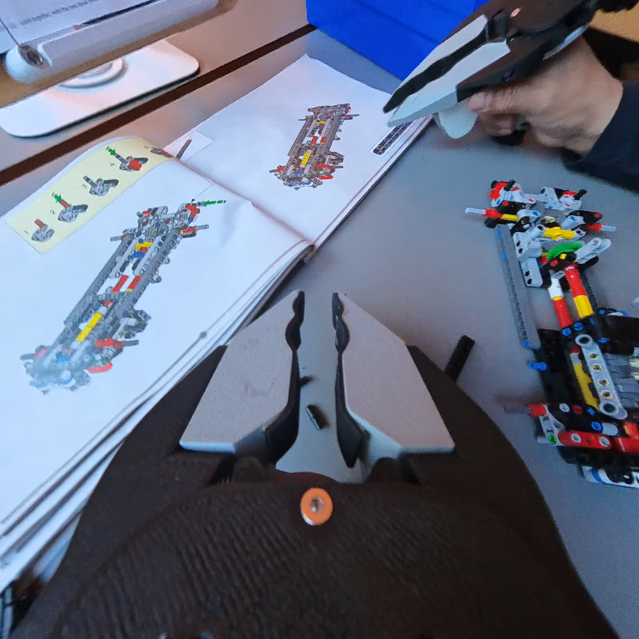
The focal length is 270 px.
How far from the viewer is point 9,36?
0.19 m

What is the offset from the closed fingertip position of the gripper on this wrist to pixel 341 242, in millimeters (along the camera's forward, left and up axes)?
(83, -20, 53)

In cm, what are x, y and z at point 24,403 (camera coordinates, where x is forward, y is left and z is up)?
(15.9, 17.5, -5.0)

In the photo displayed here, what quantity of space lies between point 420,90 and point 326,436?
31.2 cm

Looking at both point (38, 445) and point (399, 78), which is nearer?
point (38, 445)

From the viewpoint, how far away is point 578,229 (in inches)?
8.72

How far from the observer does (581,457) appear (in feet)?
0.52

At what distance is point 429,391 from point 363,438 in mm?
24

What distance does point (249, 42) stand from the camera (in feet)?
1.25

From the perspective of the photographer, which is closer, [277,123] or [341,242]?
[341,242]

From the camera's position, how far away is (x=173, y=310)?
0.608 feet

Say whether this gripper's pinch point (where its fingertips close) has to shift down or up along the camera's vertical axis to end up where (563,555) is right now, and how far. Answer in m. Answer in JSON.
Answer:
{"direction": "down", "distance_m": 0.057}

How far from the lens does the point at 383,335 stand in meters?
0.10

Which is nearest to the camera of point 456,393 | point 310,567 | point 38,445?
point 310,567

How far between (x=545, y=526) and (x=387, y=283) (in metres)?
0.18

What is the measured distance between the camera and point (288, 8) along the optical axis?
43.8 cm

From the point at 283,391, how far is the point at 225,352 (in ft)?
0.09

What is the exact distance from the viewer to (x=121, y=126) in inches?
11.24

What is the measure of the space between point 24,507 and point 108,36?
34.0 cm

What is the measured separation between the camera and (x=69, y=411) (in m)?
0.16

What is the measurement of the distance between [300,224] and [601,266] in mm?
272

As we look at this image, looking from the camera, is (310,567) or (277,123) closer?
(310,567)

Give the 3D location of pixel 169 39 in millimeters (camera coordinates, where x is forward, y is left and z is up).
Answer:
(371, 207, 388)

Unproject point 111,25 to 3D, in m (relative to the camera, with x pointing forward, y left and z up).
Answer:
(0.220, 0.171, 0.241)

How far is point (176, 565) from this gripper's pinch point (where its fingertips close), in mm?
124

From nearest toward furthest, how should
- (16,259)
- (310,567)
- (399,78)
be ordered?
1. (310,567)
2. (16,259)
3. (399,78)

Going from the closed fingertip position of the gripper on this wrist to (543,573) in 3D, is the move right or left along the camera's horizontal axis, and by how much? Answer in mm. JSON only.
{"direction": "right", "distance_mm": 37}
